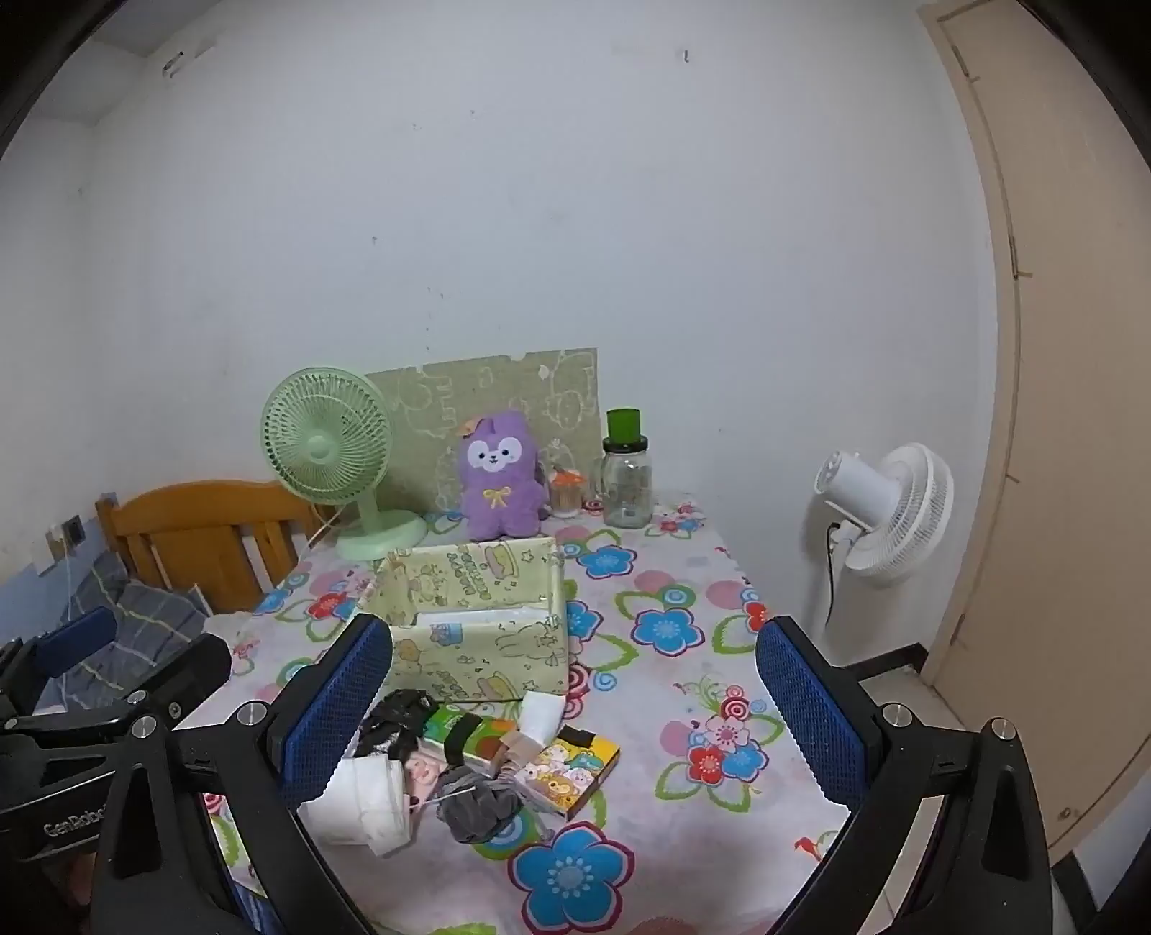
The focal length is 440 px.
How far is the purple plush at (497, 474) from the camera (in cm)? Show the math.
Physical span ~ 12.9 cm
Edge pixels: (460, 477), (538, 472)
Span in the image = sqrt((538 - 460)**2 + (477 - 472)**2) = 78 px
Distance from the camera = focal length * physical span / span in the image = 440 * 12.9 / 78 = 72.8 cm
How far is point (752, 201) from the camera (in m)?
0.645
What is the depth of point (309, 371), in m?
0.529
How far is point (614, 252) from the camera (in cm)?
68.6
